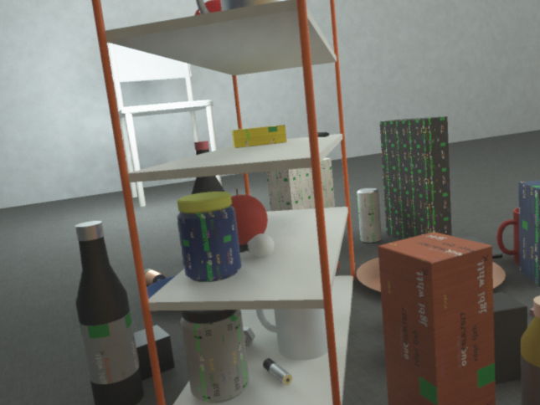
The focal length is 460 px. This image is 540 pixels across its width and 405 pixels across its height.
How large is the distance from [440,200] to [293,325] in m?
0.563

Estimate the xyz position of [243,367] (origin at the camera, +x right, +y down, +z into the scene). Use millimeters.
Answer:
(-32, 197, 549)

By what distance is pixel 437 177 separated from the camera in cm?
101.0

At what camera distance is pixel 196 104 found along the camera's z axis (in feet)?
7.183

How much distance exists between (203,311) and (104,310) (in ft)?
0.391

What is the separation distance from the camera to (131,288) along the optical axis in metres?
1.012

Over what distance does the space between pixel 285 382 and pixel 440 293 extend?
0.866 ft

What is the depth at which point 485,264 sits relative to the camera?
39.3 cm

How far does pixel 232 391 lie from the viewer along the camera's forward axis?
0.537 m

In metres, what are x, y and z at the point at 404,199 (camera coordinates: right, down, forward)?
(0.323, -0.007, 1.107)

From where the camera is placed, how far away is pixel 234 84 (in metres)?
0.889

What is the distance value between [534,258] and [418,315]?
0.531 meters

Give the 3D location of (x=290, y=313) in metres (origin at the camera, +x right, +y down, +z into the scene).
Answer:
(0.026, 0.146, 0.608)

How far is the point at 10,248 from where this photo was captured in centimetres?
155.6

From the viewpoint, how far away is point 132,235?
479 millimetres

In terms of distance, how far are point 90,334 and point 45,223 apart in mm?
1636

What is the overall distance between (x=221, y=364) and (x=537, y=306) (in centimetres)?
33.1

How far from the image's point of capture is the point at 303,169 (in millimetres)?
1042
